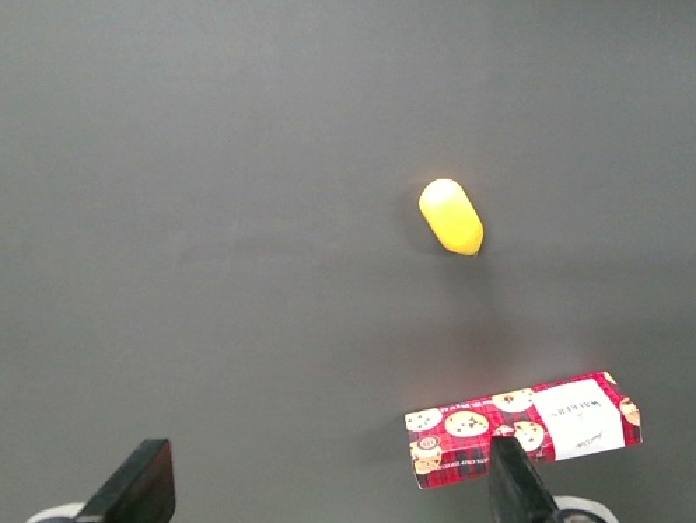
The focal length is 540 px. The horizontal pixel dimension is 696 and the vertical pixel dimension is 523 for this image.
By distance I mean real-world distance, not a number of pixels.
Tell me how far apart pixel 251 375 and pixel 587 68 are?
0.485m

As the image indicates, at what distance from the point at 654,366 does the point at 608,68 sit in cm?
33.4

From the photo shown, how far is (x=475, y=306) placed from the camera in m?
0.596

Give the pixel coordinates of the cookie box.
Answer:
(524, 429)

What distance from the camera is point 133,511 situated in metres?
0.117

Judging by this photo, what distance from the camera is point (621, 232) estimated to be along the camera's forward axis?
574 millimetres

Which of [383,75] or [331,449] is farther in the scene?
[331,449]

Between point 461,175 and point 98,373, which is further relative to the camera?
point 98,373

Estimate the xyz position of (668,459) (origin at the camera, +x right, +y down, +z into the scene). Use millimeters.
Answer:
(383, 236, 631)

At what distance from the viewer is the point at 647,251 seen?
57.8cm

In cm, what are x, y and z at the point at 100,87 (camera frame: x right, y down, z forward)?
(-25.0, -17.6, 55.7)

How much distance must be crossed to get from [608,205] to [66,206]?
1.892 ft

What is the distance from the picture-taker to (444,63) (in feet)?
1.775

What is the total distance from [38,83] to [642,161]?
626 millimetres

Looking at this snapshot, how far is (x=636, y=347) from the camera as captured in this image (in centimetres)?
60.2

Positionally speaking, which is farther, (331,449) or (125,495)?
(331,449)

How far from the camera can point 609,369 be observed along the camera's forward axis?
60.8cm

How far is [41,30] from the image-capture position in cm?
54.8
